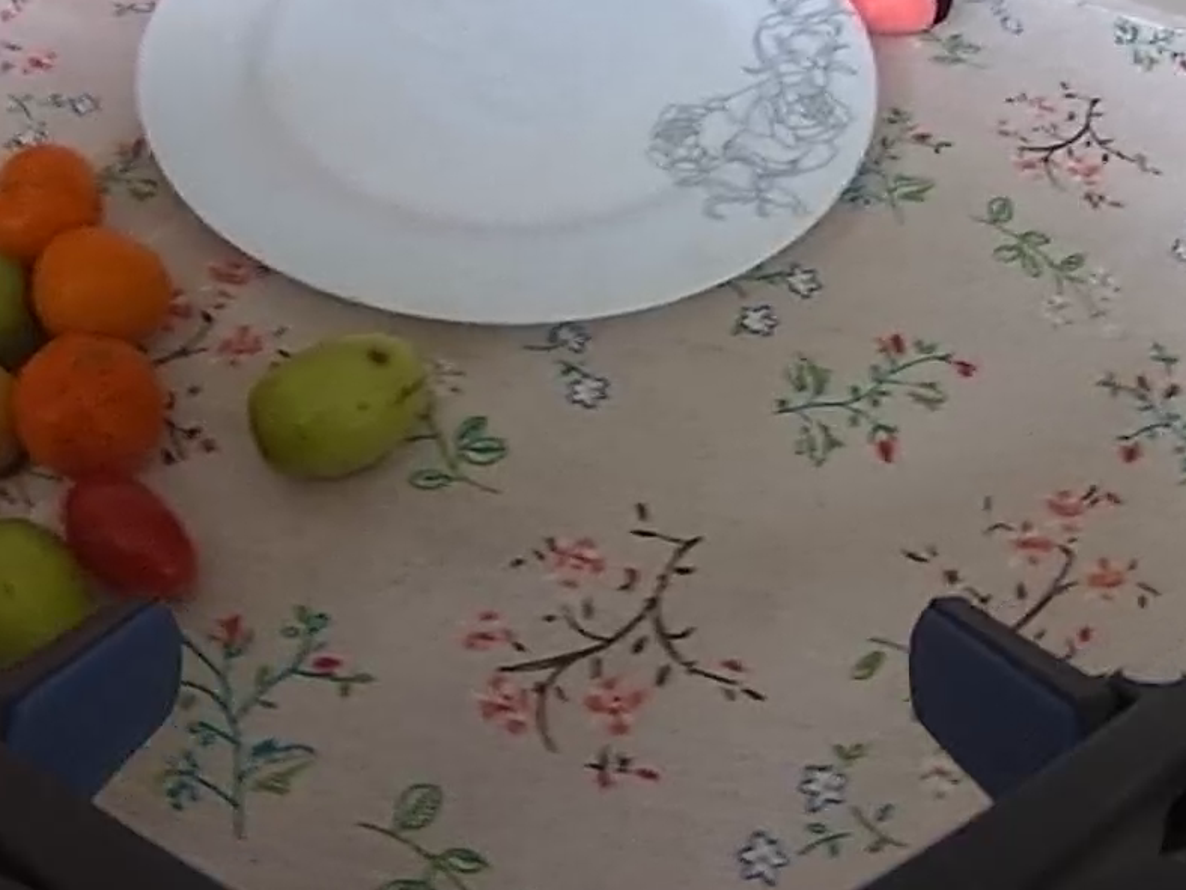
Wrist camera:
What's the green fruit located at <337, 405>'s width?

Something like 3.7 cm.

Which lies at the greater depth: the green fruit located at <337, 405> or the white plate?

Looks like the white plate.

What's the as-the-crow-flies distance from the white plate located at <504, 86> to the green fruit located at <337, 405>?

~12.5 cm

